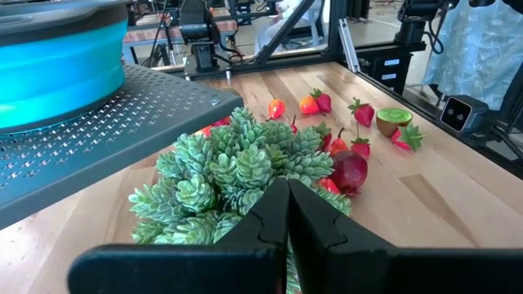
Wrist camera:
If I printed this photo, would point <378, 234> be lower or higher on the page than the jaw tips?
Point <378, 234> is lower in the photo.
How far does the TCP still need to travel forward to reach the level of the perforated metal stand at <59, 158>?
About 75 millimetres along the axis.
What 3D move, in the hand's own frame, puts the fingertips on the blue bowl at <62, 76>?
165 millimetres left, 40 millimetres up and 111 millimetres forward in the hand's frame.
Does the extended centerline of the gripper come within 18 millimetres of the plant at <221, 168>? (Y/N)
N.
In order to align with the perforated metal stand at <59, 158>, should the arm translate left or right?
Pretty sure it's left.
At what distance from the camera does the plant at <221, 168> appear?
Estimated at 167 millimetres.
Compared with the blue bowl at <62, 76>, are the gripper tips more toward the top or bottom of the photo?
The gripper tips are closer to the bottom edge than the blue bowl at <62, 76>.
